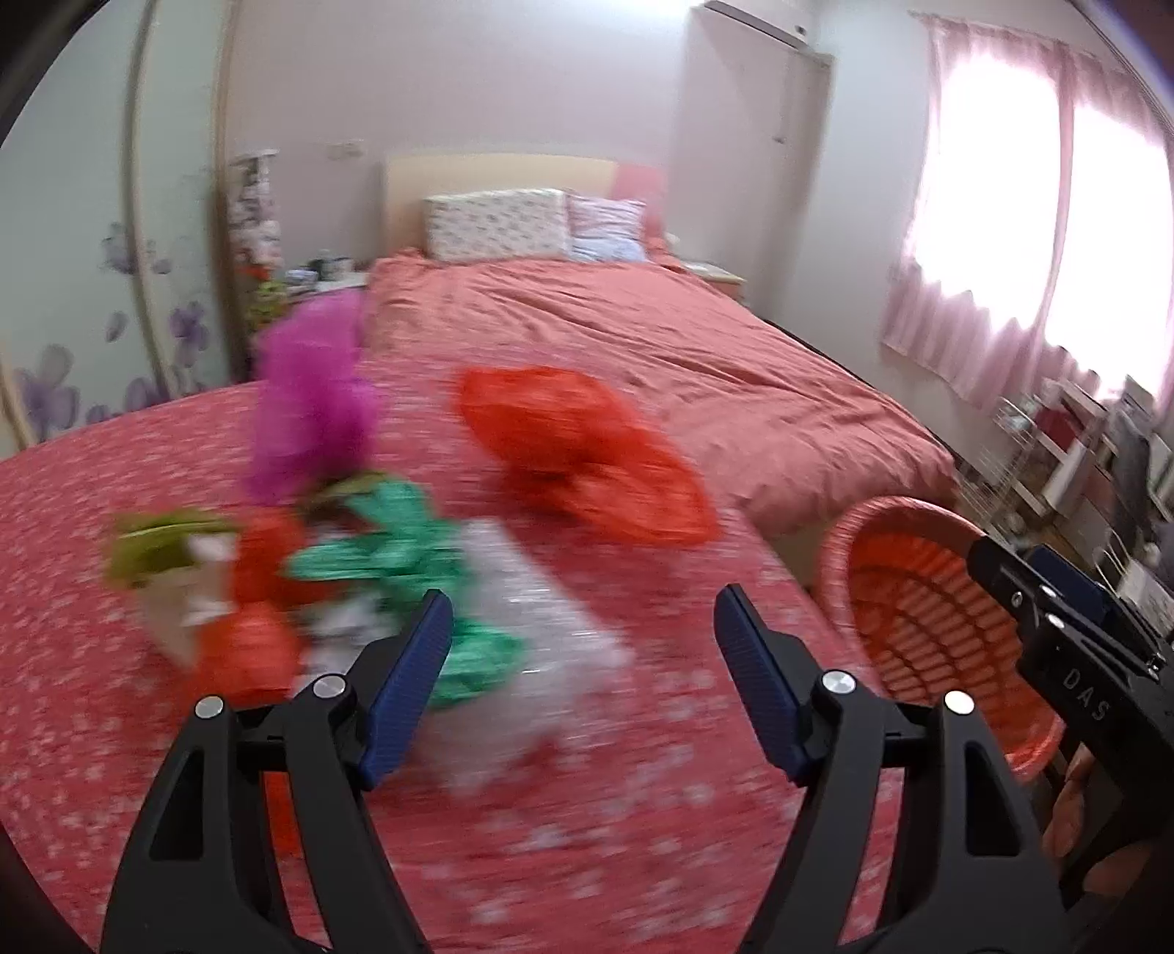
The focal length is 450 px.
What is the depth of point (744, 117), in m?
2.03
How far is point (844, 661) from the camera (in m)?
0.21
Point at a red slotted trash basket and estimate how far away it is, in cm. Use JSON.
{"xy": [894, 584], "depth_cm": 37.9}
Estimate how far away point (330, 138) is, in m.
1.44
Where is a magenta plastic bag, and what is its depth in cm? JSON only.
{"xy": [315, 409], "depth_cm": 22.4}
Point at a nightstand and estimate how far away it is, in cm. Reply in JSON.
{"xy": [727, 282], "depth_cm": 234.9}
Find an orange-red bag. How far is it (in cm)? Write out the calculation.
Pixel: (577, 452)
Endpoints: (458, 396), (711, 504)
Size in pixels = sqrt((711 - 458)^2 + (504 - 396)^2) = 275 px
Actual size: about 16.1 cm
Depth = focal length * actual size / size in pixels = 450 * 16.1 / 275 = 26.3 cm
